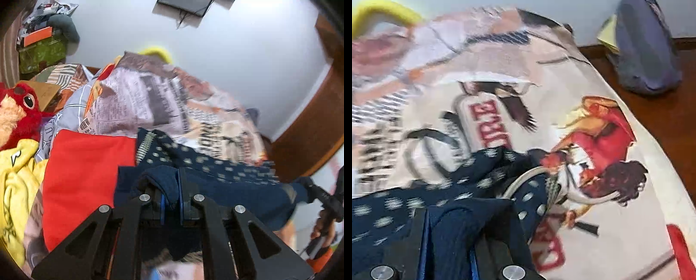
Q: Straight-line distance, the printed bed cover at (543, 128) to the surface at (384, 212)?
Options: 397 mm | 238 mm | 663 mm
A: 238 mm
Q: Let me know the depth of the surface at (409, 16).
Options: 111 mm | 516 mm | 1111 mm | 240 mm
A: 1111 mm
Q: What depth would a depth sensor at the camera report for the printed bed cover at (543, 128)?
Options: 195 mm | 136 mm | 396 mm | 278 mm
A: 396 mm
